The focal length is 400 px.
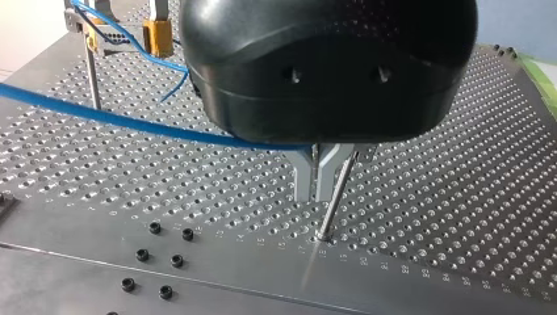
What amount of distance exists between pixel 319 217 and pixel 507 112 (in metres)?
0.436

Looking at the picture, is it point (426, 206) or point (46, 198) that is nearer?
point (46, 198)

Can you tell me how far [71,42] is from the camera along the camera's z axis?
0.599 meters

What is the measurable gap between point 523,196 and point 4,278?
550mm

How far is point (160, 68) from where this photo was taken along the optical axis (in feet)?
1.915

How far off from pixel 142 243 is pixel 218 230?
69mm

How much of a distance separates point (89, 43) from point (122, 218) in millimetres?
183

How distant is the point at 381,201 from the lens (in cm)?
45.0

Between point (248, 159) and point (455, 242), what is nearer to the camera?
point (455, 242)

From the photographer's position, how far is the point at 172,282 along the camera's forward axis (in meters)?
0.333

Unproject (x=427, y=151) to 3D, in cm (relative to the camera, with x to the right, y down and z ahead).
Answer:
(19.4, -2.5, 53.8)

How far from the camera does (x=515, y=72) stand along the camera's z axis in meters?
0.792

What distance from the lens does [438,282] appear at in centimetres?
37.9

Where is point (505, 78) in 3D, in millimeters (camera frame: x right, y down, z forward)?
(422, -175, 761)

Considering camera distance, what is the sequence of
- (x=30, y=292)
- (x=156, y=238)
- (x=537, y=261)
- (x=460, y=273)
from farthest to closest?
(x=537, y=261), (x=460, y=273), (x=156, y=238), (x=30, y=292)

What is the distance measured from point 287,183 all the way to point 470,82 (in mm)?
466

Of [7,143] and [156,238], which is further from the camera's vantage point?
[7,143]

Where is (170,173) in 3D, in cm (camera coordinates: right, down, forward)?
(-12.1, 0.4, 42.8)

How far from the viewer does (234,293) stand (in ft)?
1.099

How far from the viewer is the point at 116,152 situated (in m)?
0.438

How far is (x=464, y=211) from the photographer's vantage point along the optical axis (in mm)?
458

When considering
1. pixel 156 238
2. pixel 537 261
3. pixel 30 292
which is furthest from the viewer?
pixel 537 261

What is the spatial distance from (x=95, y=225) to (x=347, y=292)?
0.770ft
